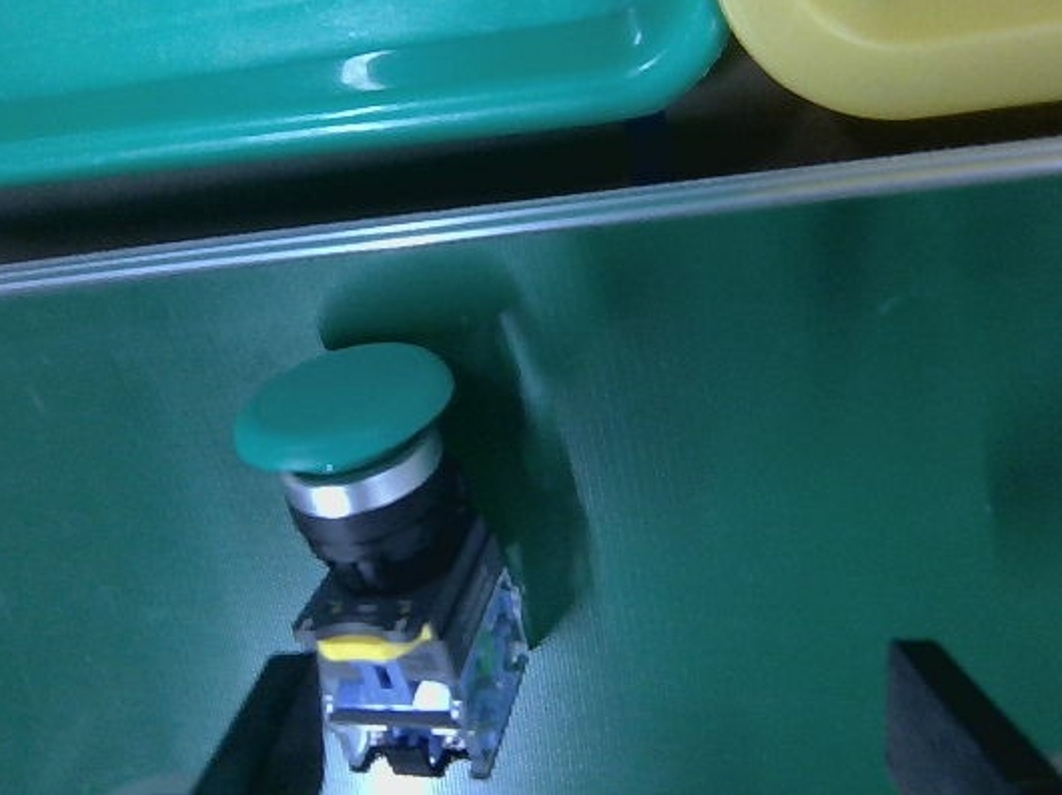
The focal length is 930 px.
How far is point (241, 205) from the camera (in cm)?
25.4
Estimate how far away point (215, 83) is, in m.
0.24
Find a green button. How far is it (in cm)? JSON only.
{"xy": [331, 417], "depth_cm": 16.2}
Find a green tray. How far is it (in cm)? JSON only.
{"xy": [99, 13], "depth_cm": 24.3}
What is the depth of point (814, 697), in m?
0.18
